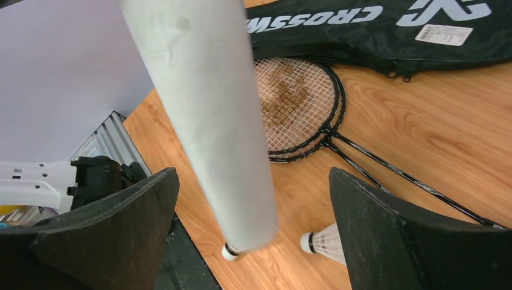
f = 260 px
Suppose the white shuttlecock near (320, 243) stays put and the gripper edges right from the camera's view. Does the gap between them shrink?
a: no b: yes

b

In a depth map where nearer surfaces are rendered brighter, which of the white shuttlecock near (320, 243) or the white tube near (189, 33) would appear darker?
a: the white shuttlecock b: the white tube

a

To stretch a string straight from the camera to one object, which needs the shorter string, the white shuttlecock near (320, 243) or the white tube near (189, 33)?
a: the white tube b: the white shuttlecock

a

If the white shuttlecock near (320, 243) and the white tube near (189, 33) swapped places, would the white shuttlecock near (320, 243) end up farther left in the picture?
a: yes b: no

a

